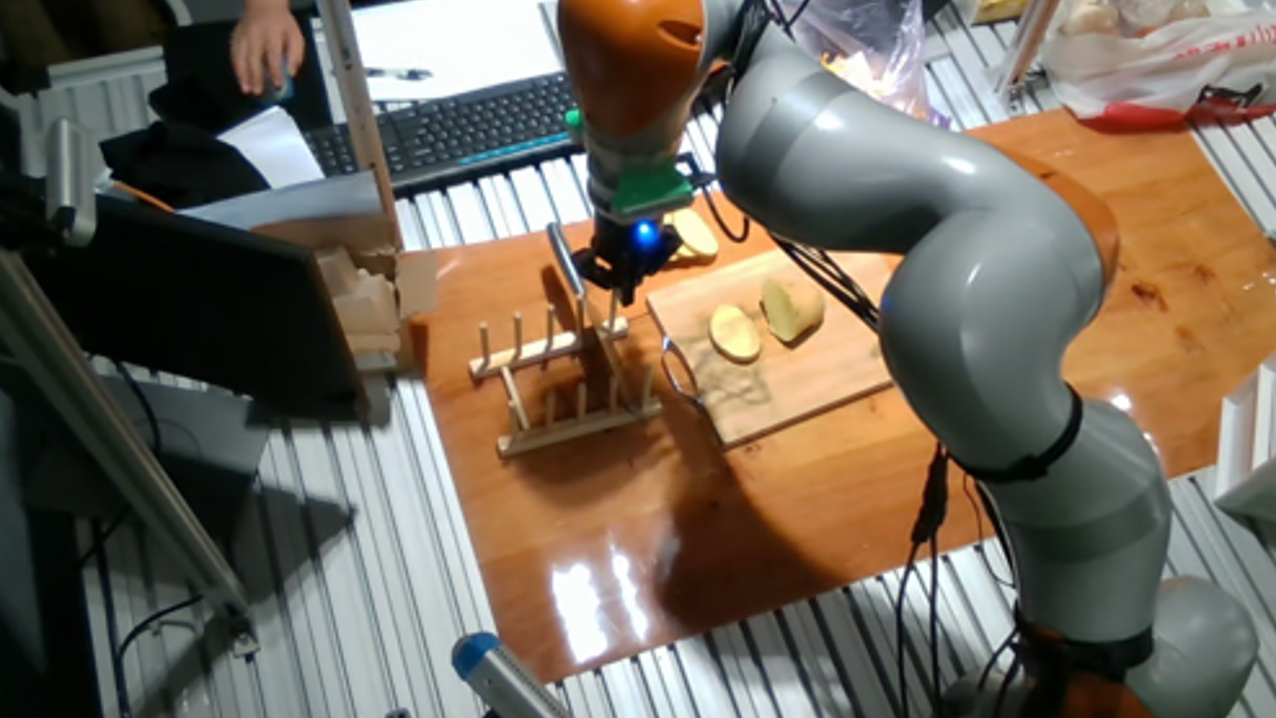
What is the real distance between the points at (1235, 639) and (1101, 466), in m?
0.243
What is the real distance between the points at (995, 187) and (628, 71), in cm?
32.3
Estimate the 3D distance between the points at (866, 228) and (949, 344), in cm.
15.3
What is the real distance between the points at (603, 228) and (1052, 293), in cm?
52.9
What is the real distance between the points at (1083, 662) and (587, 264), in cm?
64.0
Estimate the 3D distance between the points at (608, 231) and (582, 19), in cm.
27.0
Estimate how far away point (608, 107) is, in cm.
103.2
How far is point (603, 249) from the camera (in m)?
1.236
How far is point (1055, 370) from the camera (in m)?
0.852
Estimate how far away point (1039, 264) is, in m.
0.830
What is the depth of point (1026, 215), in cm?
84.9
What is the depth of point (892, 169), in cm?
89.9
